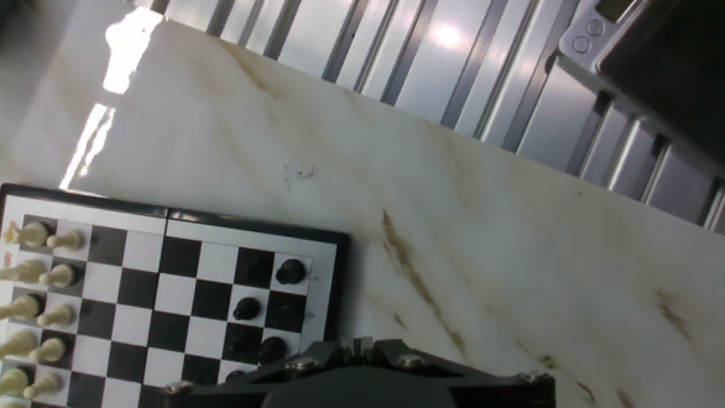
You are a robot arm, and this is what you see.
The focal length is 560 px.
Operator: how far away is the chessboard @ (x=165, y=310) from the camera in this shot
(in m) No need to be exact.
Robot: 0.34 m
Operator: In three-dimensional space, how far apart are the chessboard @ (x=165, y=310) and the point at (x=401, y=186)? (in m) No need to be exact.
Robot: 0.16 m
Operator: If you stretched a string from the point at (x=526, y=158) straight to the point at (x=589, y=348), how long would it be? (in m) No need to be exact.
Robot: 0.12 m
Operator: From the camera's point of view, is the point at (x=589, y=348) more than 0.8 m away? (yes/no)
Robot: No
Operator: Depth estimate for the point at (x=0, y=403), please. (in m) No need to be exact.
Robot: 0.34 m
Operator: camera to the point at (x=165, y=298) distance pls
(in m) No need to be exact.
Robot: 0.34 m
